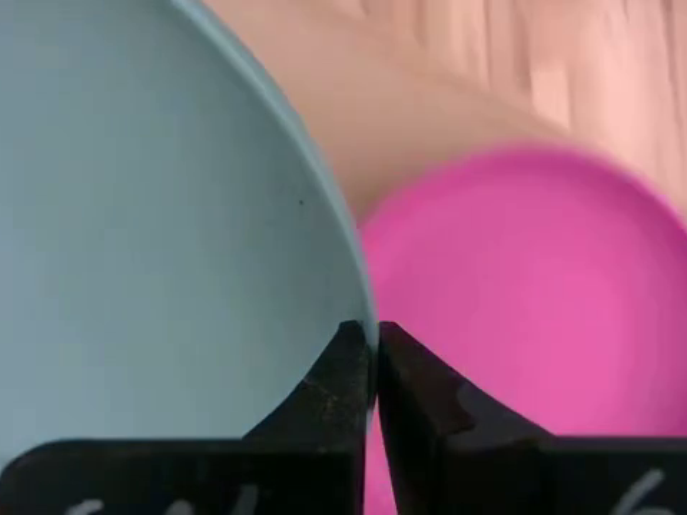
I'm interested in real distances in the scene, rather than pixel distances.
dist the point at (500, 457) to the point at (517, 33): 281 millimetres
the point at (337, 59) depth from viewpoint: 215 millimetres
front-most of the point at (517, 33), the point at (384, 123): the point at (384, 123)
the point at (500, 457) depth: 47 millimetres
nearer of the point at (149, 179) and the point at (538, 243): the point at (149, 179)
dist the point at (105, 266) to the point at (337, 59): 147 millimetres
